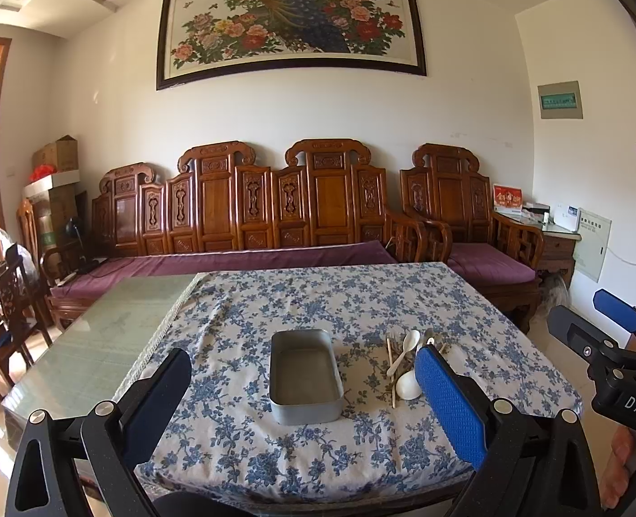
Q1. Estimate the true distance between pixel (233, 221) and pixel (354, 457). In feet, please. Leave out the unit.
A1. 5.0

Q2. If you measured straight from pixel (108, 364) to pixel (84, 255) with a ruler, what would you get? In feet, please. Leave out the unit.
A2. 4.9

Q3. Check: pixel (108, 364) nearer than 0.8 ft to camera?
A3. No.

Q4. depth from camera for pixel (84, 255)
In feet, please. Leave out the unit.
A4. 4.7

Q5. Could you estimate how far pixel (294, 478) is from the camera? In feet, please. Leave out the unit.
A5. 1.0

